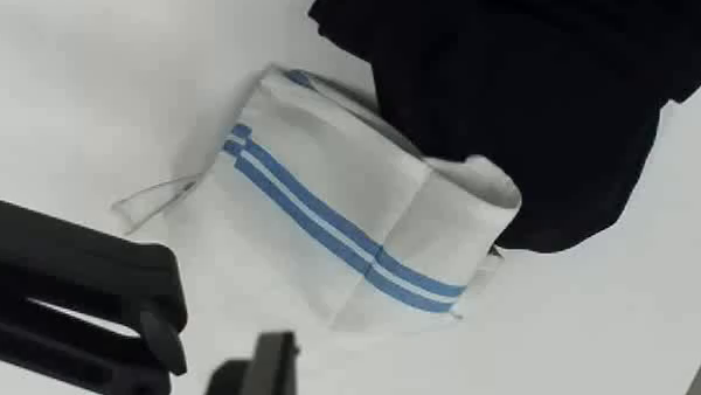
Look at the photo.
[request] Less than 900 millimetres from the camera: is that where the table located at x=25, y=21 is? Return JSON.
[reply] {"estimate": true}
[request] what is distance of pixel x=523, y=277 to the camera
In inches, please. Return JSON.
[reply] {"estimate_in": 26}
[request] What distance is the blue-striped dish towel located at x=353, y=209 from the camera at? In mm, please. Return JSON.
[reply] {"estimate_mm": 567}
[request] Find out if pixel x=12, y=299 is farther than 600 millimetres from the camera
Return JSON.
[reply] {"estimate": false}
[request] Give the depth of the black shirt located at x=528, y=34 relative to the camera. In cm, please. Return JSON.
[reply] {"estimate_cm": 55}
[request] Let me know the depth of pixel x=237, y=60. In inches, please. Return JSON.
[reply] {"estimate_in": 23}
